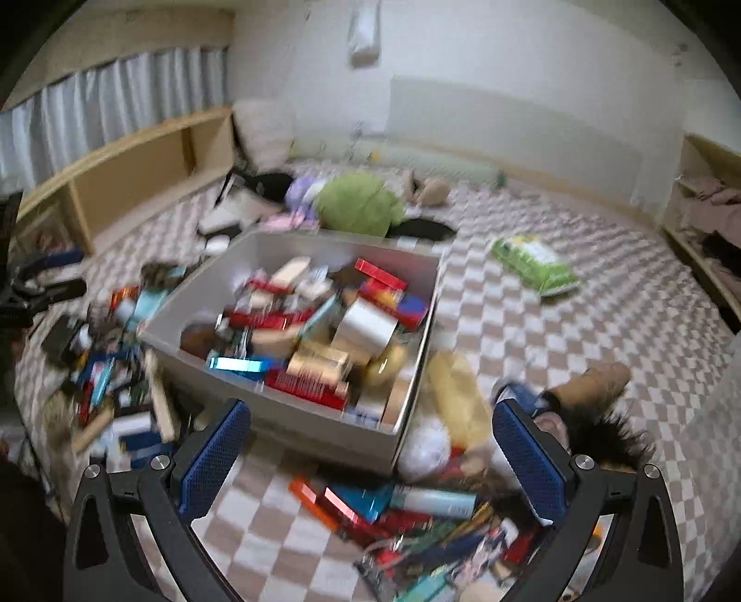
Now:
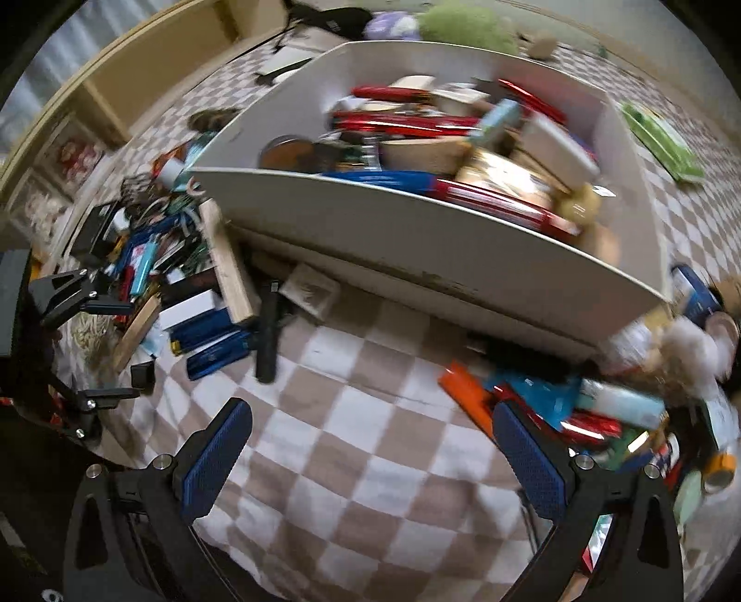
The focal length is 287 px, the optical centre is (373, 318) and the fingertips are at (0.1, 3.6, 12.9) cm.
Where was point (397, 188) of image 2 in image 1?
[246, 377]
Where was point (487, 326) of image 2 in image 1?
[318, 454]
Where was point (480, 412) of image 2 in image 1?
[317, 510]
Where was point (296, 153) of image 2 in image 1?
[202, 339]
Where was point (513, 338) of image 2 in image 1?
[338, 461]
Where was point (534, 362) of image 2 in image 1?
[355, 476]
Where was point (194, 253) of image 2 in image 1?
[139, 384]
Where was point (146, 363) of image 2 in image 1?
[101, 455]
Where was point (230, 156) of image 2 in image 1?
[165, 329]
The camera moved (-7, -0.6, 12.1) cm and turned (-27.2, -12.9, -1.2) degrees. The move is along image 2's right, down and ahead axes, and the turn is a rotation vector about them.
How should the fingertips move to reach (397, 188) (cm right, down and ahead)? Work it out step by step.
In image 1: (246, 377)
Lens distortion: too large to triangulate
Depth by eye ≈ 15.3 cm
Right of the camera ≈ 1.4 cm
Down from the camera ≈ -7.5 cm
From the fingertips = (right, down, depth) - fingertips = (1.4, -7.5, 15.3) - (0.1, 3.6, 12.9) = (1.3, -11.1, 2.4) cm
If I closed now, would that point be between the fingertips? no
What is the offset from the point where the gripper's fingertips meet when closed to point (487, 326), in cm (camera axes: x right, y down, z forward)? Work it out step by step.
In image 1: (318, 454)
Lens distortion: too large to triangulate
Depth by eye ≈ 18.2 cm
Right of the camera ≈ 7.7 cm
Down from the camera ≈ 0.6 cm
From the fingertips = (right, down, depth) - fingertips = (7.7, 0.6, 18.2) - (0.1, 3.6, 12.9) = (7.6, -3.0, 5.3) cm
If I closed now, would that point be between the fingertips? no
